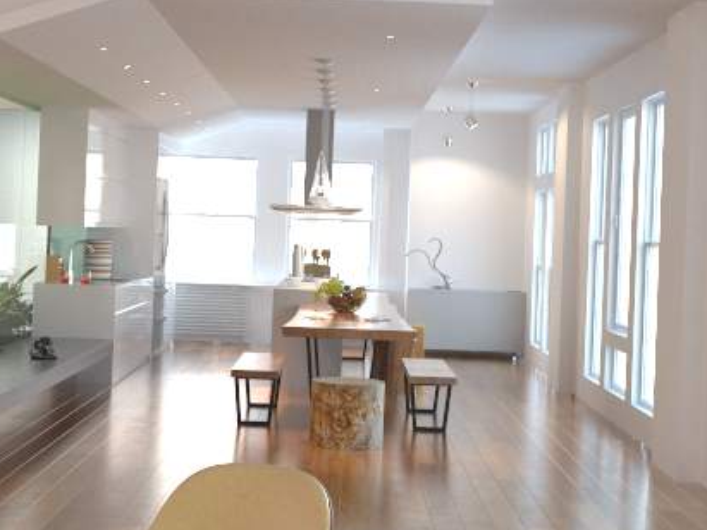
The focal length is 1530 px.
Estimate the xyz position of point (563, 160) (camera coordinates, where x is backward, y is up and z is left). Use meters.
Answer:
(-13.44, 0.92, -1.86)

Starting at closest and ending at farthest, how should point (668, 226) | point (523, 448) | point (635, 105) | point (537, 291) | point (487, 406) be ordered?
point (668, 226) < point (523, 448) < point (635, 105) < point (487, 406) < point (537, 291)

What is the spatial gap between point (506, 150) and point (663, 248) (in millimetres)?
8111

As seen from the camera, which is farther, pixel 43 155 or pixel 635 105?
pixel 43 155

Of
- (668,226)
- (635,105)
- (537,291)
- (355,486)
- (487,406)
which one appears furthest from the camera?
(537,291)

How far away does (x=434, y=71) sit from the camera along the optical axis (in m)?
11.1

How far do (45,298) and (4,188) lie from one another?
147 cm

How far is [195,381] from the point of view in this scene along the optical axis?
1315 centimetres

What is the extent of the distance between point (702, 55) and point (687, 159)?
588 millimetres

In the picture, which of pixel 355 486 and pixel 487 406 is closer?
pixel 355 486

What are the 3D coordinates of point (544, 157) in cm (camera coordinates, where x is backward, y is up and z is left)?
(-1622, 115, -204)

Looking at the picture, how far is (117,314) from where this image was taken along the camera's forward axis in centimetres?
1280

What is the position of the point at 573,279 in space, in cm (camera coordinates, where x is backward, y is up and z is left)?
(-1328, -13, -192)

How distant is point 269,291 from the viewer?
17721 mm

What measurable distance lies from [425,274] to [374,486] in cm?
918

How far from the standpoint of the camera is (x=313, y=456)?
9044mm

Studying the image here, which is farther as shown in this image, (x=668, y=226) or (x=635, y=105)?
(x=635, y=105)

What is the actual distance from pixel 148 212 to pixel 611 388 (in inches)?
215

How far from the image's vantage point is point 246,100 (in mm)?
14343

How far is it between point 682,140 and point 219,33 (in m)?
2.89

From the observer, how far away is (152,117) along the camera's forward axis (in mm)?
13770

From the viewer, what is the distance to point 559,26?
32.0 ft

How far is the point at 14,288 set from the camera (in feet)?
39.2
